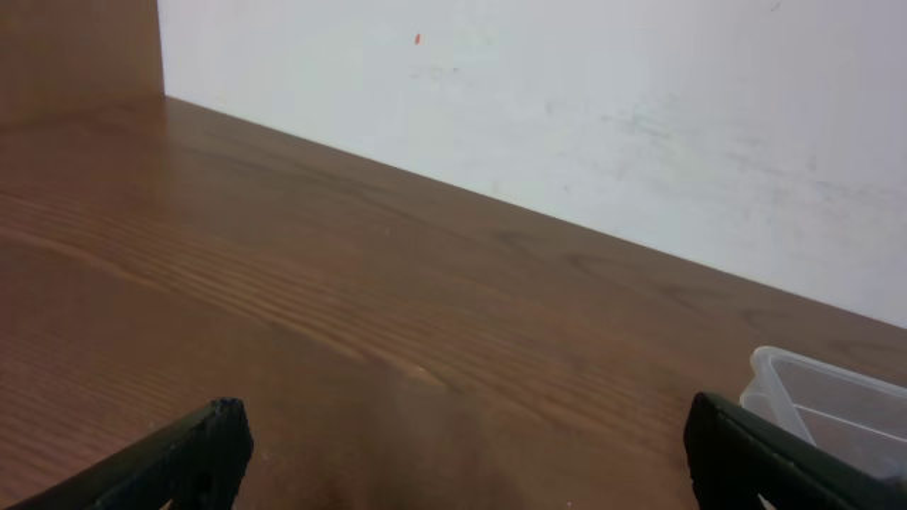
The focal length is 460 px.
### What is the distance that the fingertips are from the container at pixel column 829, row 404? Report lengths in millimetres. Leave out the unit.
306

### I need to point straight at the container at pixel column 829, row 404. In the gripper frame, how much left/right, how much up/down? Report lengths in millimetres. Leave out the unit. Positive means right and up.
(233, -136)

